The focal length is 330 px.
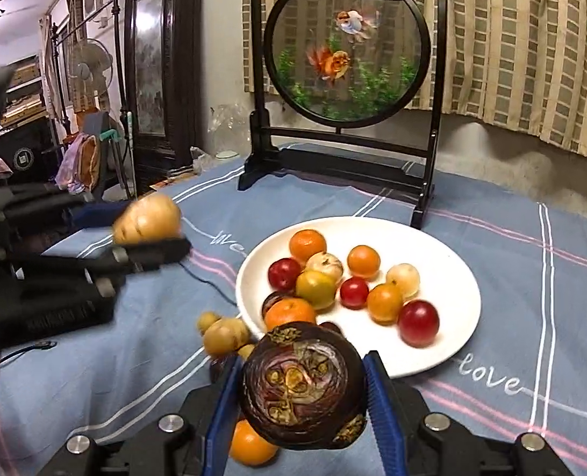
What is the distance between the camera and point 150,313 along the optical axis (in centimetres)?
33.1

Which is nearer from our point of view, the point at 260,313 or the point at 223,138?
the point at 260,313

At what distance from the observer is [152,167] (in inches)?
70.10

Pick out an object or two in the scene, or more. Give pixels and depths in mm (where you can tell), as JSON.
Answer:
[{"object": "black-framed round goldfish screen", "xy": [348, 41], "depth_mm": 476}, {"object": "striped curtain", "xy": [525, 6]}, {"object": "dark purple mangosteen", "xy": [302, 387], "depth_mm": 94}]

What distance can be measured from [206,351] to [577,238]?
0.592 m

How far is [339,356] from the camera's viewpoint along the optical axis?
10.1cm

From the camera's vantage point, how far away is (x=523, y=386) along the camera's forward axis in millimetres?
224

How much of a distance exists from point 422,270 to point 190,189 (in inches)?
17.65

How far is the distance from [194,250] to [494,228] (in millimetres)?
454

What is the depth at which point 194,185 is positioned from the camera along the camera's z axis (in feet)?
2.092

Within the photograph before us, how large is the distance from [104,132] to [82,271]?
2.046m

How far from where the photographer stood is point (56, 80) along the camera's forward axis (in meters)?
2.636

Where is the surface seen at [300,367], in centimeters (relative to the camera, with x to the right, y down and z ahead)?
(0.2, 4.1, 9.8)

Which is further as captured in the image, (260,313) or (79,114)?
(79,114)

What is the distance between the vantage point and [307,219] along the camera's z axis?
49.6 centimetres

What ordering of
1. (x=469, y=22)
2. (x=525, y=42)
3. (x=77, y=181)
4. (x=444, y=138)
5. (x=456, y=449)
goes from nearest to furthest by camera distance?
(x=456, y=449) → (x=525, y=42) → (x=469, y=22) → (x=444, y=138) → (x=77, y=181)

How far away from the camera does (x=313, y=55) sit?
0.520 meters

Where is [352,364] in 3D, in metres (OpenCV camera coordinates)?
(0.019, 0.040, 0.100)
